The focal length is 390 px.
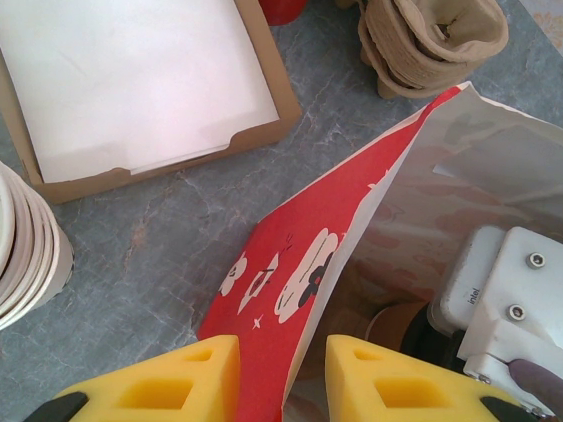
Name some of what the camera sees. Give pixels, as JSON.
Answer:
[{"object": "bag", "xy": [292, 256]}]

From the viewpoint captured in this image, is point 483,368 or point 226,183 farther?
point 226,183

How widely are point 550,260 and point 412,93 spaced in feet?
0.897

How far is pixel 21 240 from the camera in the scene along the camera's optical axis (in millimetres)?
150

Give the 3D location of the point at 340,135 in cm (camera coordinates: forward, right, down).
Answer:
(39.5, 5.9, -7.6)

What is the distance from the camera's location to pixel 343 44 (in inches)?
16.45

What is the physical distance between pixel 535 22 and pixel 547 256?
528mm

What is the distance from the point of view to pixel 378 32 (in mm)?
349

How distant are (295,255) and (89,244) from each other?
22.5 centimetres

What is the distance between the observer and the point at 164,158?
12.67 inches

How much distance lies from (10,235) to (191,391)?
0.112 meters

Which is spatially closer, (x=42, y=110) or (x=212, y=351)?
(x=212, y=351)

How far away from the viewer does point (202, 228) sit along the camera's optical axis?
33.7cm

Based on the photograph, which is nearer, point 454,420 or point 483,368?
point 454,420

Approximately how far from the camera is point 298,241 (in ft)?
0.509

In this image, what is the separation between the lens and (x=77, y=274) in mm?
302

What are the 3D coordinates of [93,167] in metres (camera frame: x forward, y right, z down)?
(0.305, -0.148, -0.034)

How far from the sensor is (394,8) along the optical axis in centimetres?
33.2
